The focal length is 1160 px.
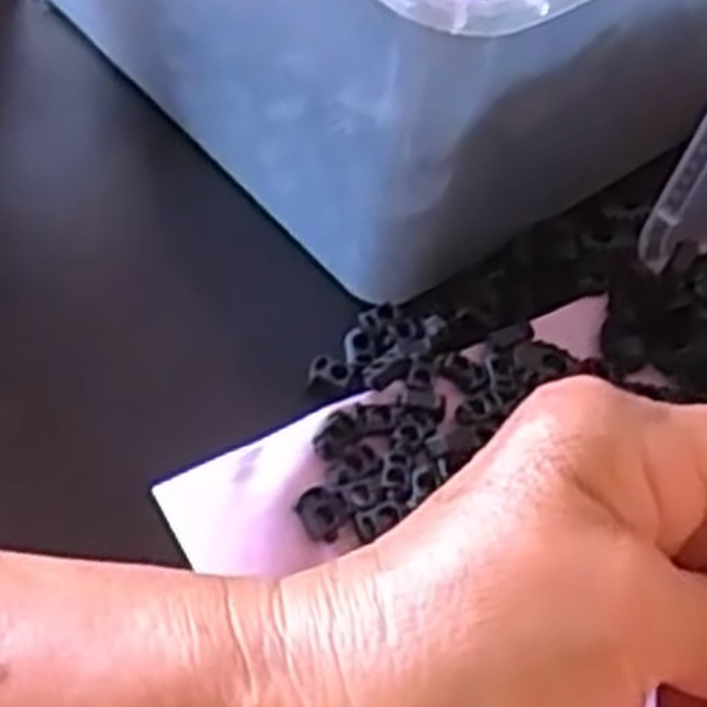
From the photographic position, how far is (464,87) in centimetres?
30.0

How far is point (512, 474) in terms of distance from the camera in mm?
238

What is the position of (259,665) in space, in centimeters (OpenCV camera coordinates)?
(-1.9, 6.0, 23.5)

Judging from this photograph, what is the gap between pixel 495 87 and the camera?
303mm

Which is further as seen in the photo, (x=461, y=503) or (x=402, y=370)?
(x=402, y=370)

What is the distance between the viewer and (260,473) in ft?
1.114

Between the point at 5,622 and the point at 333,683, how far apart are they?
0.069 m

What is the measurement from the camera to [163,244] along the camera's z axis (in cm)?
39.8

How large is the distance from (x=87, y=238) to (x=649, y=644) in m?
0.246

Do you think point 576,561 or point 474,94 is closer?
point 576,561

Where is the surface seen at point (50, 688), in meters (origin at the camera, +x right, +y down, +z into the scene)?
(-0.060, 0.066, 0.237)

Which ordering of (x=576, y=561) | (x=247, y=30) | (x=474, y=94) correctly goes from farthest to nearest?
(x=247, y=30) > (x=474, y=94) > (x=576, y=561)

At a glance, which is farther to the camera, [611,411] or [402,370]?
[402,370]

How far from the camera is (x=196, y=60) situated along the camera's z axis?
0.396m

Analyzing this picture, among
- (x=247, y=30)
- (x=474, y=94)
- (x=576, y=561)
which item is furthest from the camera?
(x=247, y=30)

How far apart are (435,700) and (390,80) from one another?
15.9cm

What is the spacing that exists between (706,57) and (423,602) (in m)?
0.238

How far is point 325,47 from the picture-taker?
32.1 centimetres

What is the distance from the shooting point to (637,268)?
41.0cm

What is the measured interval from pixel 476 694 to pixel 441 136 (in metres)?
0.155

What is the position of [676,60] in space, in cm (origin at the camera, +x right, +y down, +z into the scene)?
(10.8, -9.8, 38.2)

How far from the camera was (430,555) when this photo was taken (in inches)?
9.29

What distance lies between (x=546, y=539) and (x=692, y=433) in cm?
4.5
